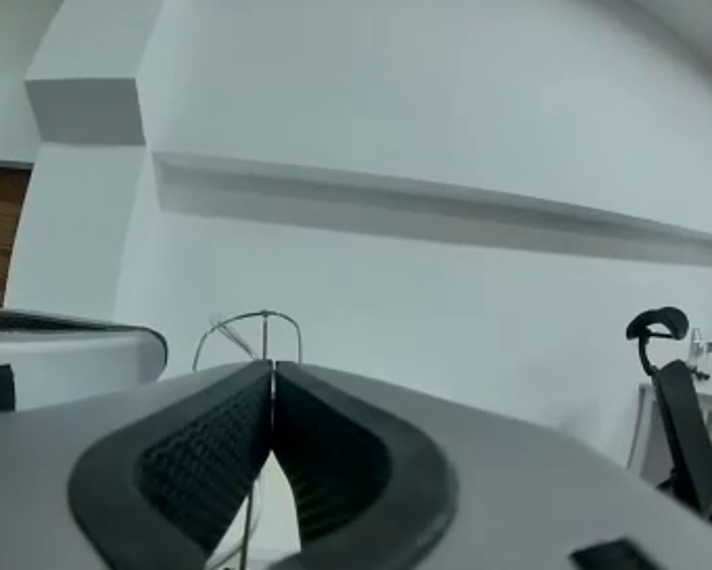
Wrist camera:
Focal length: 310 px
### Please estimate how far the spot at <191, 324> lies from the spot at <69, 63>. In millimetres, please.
Roughly 885 mm

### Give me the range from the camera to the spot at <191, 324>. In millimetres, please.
Roughly 918 mm

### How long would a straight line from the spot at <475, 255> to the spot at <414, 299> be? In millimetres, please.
Roughly 275 mm

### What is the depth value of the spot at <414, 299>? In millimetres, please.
Roughly 1073 mm

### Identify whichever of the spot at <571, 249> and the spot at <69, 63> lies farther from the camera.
The spot at <571, 249>

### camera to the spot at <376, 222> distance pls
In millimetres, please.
Roughly 1043 mm

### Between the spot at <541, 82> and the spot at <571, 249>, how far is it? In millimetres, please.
Roughly 672 mm

